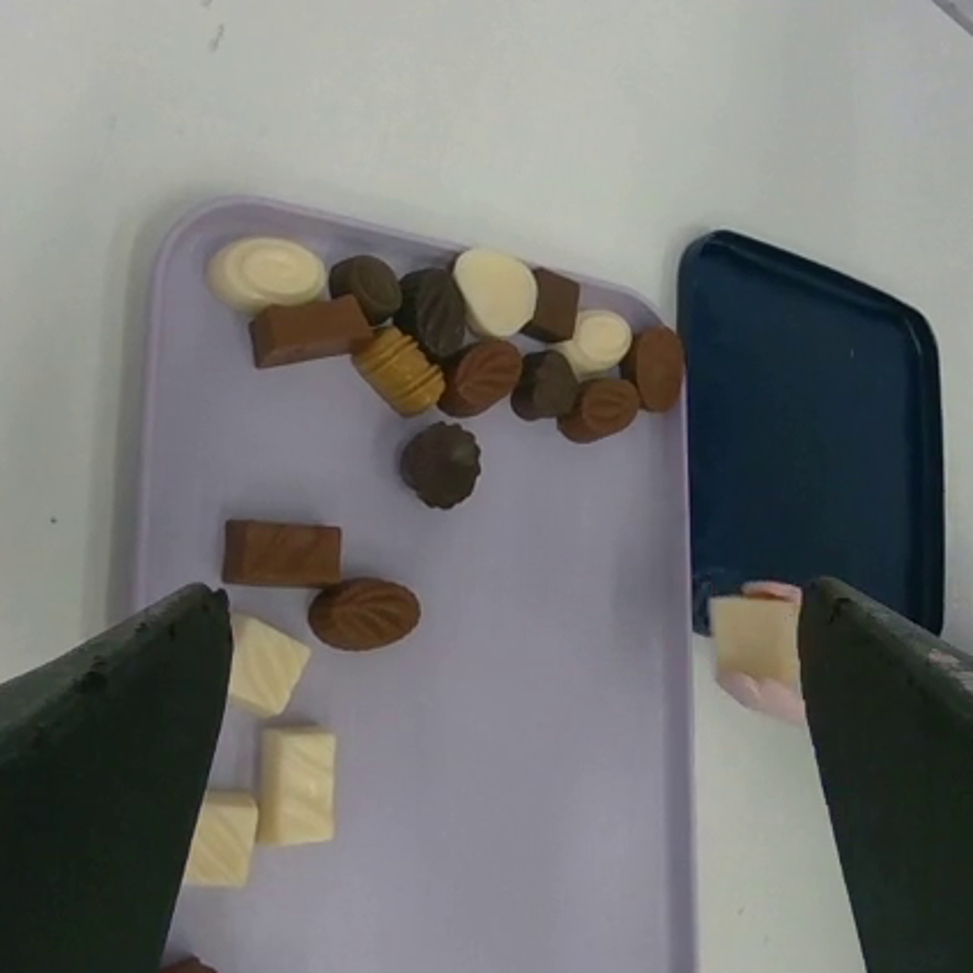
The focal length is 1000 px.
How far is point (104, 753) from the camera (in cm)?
10.3
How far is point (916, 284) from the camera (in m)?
0.556
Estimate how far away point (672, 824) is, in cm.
40.2
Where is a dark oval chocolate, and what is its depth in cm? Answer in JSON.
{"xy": [362, 617], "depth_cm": 32.2}
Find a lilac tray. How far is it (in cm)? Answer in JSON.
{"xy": [491, 905], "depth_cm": 35.1}
